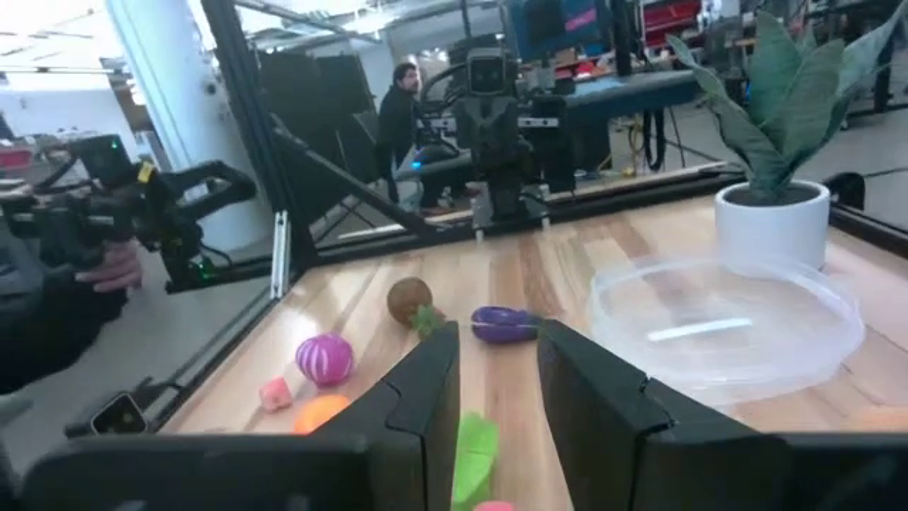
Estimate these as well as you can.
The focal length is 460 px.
Reading the picture like a line of English text, which of the purple eggplant or the magenta white-striped ball would you reach last?
A. the purple eggplant
B. the magenta white-striped ball
Answer:
A
Would the left-right distance between the purple eggplant and the magenta white-striped ball start shrinking if the purple eggplant rolled toward the left of the picture?
A. yes
B. no
Answer:
A
